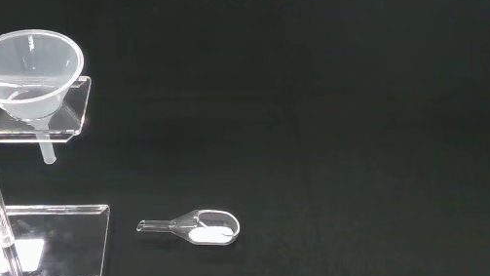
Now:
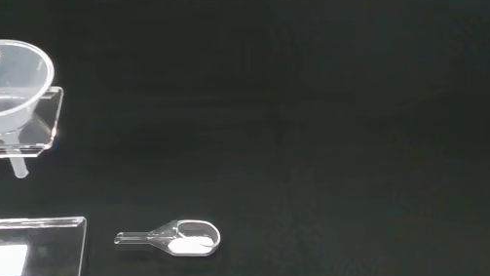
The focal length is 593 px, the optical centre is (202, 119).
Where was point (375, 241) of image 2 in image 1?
[392, 234]
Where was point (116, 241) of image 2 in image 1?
[138, 228]
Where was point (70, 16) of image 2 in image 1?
[93, 10]
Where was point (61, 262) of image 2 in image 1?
[85, 248]
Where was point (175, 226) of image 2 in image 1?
[196, 216]
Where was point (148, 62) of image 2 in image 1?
[169, 57]
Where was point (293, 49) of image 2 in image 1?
[313, 45]
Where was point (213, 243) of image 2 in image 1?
[233, 233]
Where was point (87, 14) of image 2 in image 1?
[109, 8]
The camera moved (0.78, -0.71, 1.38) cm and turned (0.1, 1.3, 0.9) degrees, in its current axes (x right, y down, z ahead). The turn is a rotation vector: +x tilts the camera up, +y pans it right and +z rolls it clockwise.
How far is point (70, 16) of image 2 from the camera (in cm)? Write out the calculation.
Same point in image 1: (93, 10)
Lens distortion: small
With the camera's turn undone = (93, 10) rotated by (-0.1, -1.3, -0.9) degrees = (77, 12)
Shift in x = 77 - 70 = 7 px, too small to triangulate
Estimated depth: about 95.0 cm
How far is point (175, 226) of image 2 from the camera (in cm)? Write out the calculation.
Same point in image 1: (196, 216)
Lens distortion: small
With the camera's turn undone = (196, 216) rotated by (-0.1, -1.3, -0.9) degrees = (184, 217)
Shift in x = 184 - 175 = 9 px, too small to triangulate
Estimated depth: about 59.9 cm
